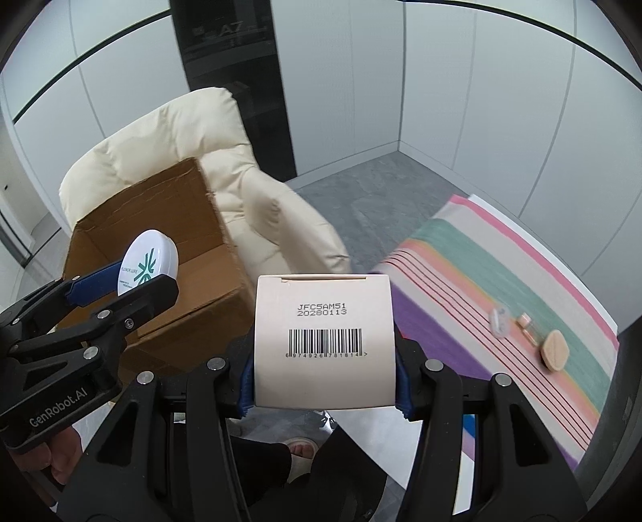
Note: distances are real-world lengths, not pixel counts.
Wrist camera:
the spot at (193, 243) / the spot at (379, 428) distance: 481 mm
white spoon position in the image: Not in the image
the spot at (212, 321) distance to camera: 196 mm
barcode (x, y): (323, 341)
cream armchair position in the image: (181, 152)
striped cloth position in the image: (482, 289)
